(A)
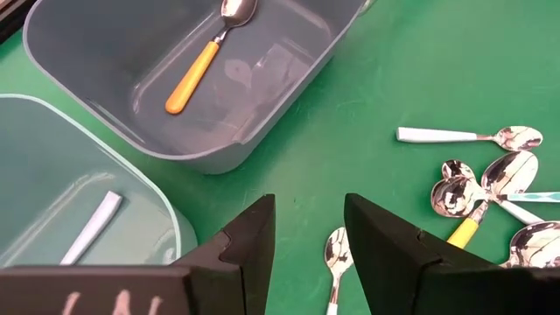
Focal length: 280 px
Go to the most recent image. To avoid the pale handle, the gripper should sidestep left.
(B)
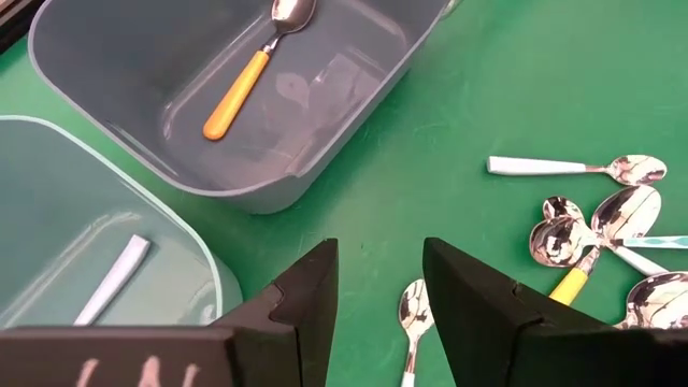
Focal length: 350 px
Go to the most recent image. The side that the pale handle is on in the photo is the right.
